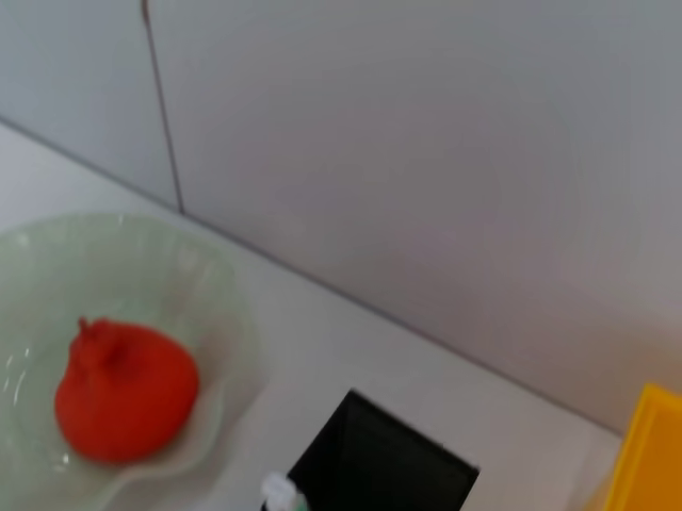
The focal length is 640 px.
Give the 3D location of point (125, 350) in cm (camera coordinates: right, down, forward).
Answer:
(-13.2, 5.6, 38.4)

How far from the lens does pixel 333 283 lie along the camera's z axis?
0.488 metres

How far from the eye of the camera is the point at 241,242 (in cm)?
51.7

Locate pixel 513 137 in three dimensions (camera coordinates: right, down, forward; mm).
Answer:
(81, -59, 318)

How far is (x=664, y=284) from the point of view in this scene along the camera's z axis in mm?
335

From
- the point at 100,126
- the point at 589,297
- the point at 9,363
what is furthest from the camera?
the point at 100,126

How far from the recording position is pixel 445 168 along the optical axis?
13.89 inches

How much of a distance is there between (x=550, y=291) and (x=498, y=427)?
0.108 m

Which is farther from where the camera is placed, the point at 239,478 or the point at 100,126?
the point at 100,126

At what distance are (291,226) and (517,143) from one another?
0.639 feet

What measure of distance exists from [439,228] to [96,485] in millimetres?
256

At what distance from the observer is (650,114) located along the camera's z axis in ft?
0.915

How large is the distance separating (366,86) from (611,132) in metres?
0.125

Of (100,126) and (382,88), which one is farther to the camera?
(100,126)

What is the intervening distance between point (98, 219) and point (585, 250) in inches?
12.55

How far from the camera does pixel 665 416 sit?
31.4cm

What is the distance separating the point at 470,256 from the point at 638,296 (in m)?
0.094

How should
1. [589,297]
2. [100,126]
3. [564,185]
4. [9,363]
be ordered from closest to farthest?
[564,185]
[589,297]
[9,363]
[100,126]

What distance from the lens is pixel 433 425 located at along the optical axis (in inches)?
16.81

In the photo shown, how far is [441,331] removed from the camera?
1.496 ft

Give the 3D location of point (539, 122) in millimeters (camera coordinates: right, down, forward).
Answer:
(90, -63, 306)

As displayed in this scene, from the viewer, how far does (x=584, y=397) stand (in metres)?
0.424

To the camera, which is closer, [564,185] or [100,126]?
[564,185]
